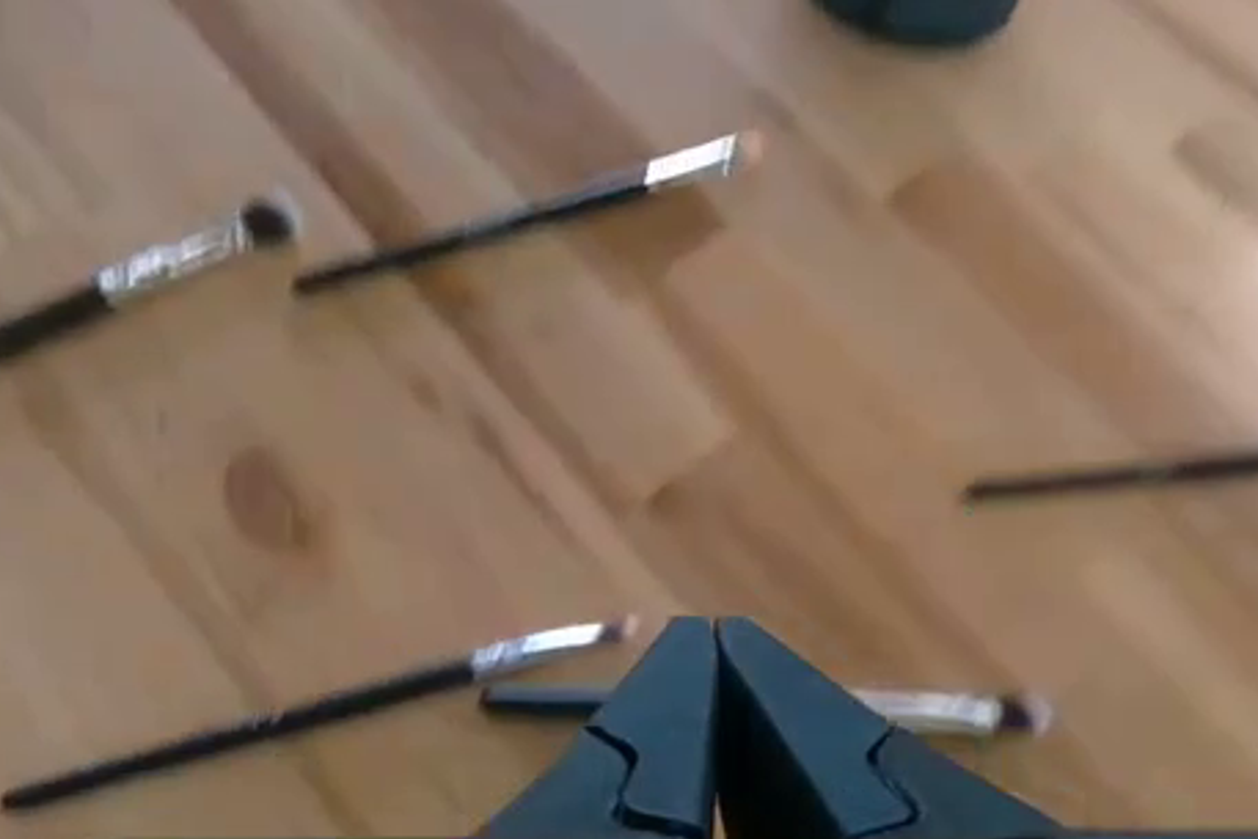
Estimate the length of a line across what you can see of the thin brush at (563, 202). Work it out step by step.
True size ≈ 14.4 cm
Opposite edges: (296, 281), (761, 145)
Size in pixels = √((761 − 296)² + (281 − 145)²) = 484 px
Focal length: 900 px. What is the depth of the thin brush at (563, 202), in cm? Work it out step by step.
Depth = focal length × true size ÷ size in pixels = 900 × 14.4 ÷ 484 = 26.8 cm
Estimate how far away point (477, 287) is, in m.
0.250
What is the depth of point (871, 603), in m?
0.227
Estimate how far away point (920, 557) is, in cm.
23.3
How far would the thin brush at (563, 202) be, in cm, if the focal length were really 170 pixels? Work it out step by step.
Depth = focal length × true size ÷ size in pixels = 170 × 14.4 ÷ 484 = 5.1 cm
